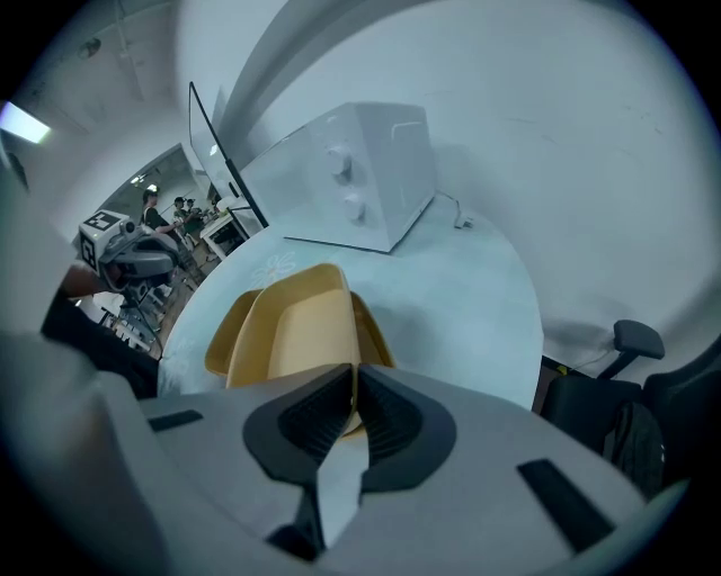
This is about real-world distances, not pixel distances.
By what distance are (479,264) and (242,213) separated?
321.1cm

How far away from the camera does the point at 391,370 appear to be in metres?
0.098

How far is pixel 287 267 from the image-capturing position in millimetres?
413

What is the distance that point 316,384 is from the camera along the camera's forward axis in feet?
0.260

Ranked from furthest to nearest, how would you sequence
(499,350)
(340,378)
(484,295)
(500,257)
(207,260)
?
(207,260) → (500,257) → (484,295) → (499,350) → (340,378)

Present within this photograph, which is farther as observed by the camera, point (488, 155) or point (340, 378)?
point (488, 155)

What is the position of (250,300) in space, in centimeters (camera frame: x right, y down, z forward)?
(-22.2, 3.3, 30.9)

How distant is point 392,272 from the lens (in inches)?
11.51

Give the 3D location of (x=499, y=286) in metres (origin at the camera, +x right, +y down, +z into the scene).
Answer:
(0.205, 0.003, 0.210)

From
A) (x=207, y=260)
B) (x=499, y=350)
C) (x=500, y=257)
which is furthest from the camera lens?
(x=207, y=260)

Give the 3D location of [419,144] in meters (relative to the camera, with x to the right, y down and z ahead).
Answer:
(0.127, -0.301, 0.294)

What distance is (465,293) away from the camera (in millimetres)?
222

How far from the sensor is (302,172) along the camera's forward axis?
10.77 inches

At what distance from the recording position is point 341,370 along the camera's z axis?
97 millimetres

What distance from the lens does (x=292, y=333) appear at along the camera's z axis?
0.179 meters

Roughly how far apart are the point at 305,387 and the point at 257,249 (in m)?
0.648

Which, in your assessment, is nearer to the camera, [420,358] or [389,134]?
[420,358]

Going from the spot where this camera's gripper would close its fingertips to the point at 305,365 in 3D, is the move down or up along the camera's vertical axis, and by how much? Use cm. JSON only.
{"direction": "down", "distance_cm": 2.6}

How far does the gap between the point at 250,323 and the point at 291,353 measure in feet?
0.178

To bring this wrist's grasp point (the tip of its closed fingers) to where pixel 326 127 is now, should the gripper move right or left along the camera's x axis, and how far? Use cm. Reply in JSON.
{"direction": "left", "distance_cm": 4.0}

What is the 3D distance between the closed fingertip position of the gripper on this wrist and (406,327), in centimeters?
12.7

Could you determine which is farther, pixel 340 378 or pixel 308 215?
pixel 308 215

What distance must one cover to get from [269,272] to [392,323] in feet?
1.172

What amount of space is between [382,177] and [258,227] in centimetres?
278.8

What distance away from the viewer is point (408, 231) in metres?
0.366

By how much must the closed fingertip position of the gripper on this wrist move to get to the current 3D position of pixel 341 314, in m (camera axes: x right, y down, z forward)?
(-0.013, -0.021, 0.071)

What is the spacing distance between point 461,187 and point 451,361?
49.8 cm
